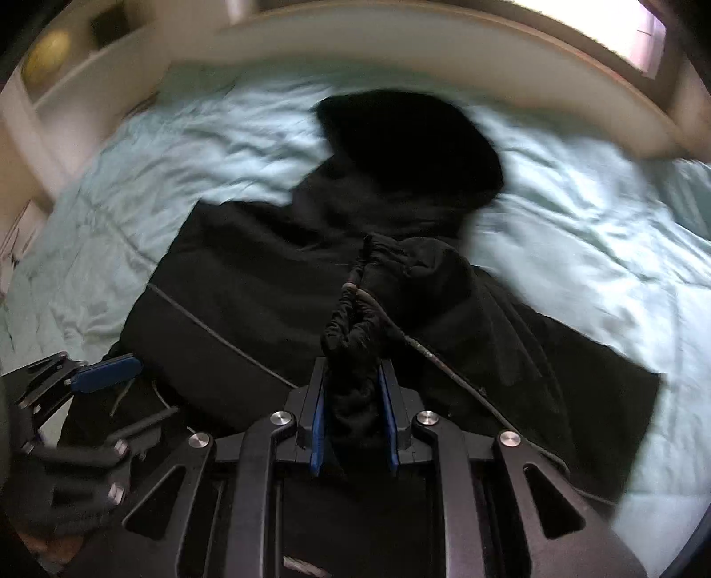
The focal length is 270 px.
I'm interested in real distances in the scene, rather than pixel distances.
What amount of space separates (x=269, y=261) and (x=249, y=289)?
0.124ft

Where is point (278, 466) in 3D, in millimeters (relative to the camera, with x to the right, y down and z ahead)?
(-21, 47, 63)

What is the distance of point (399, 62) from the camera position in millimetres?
455

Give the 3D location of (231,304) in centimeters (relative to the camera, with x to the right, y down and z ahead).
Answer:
(-13.1, 1.0, 26.9)

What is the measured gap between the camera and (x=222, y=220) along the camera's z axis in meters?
0.311

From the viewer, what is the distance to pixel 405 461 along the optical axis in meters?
0.063

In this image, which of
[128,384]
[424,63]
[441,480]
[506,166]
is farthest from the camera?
[424,63]

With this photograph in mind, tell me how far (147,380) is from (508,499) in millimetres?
328

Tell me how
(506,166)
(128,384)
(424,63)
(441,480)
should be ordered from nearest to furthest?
(441,480) → (128,384) → (506,166) → (424,63)

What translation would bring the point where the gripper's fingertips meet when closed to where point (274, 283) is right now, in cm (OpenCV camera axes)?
(-8.5, -4.8, 14.8)

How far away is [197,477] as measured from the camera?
49 millimetres

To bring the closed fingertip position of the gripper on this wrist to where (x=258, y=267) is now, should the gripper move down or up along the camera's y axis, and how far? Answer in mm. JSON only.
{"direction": "up", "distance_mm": 66}

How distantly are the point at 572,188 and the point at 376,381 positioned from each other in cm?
45.2

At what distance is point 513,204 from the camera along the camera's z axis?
317 millimetres

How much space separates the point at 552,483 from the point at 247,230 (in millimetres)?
340

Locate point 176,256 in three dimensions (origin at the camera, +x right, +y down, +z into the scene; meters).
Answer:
(-0.224, -0.048, 0.288)

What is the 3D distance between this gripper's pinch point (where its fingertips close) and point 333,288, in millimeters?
151

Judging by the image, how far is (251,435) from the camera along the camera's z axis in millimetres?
66

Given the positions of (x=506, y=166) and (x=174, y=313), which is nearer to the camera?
(x=174, y=313)

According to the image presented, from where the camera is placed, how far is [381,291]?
0.119 meters

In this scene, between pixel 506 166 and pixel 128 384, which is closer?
pixel 128 384

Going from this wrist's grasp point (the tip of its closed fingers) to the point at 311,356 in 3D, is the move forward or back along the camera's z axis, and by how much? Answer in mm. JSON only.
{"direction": "forward", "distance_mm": 118}

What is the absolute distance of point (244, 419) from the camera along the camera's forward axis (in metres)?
0.218

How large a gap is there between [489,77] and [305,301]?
0.597 m

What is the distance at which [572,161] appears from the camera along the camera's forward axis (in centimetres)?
32.6

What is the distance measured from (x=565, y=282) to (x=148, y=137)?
0.941 m

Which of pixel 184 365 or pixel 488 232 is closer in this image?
pixel 184 365
